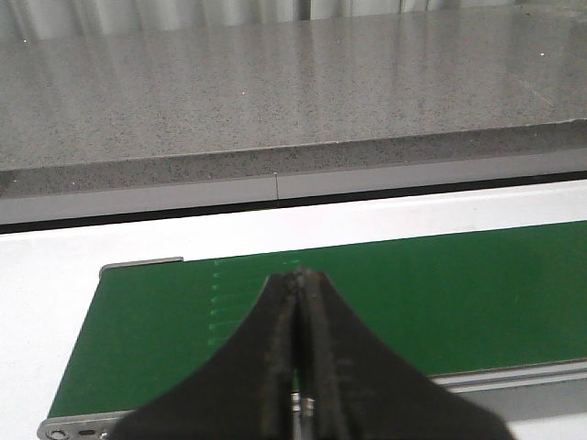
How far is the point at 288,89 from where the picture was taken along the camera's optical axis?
2.356 feet

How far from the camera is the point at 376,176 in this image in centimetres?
60.9

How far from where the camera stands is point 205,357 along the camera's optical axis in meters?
0.344

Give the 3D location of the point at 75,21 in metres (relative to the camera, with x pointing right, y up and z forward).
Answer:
(-0.509, 0.415, 1.057)

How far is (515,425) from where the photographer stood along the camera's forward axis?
0.359m

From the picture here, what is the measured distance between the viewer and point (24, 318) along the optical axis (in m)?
0.477

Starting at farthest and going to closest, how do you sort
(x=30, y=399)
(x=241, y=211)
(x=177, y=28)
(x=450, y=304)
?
1. (x=177, y=28)
2. (x=241, y=211)
3. (x=30, y=399)
4. (x=450, y=304)

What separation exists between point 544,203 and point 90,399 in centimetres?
56.3

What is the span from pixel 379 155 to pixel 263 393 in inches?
21.12

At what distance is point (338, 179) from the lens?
607 mm

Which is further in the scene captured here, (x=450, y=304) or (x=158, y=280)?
(x=158, y=280)

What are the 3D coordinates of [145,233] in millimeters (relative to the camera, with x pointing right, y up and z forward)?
(-194, -44, 589)

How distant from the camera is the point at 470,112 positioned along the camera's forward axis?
0.612 m

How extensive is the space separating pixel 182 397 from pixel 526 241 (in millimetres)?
437

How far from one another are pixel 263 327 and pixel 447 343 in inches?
11.61

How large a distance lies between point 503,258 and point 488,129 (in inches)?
8.61

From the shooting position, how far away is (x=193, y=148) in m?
0.569

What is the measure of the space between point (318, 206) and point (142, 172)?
0.234 meters

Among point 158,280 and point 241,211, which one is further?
point 241,211

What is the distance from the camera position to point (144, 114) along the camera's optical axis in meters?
0.667

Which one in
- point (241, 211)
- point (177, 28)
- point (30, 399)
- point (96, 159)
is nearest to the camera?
point (30, 399)

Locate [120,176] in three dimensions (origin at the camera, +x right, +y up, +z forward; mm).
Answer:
(-218, 29, 568)

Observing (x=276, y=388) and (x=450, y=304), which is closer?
(x=276, y=388)
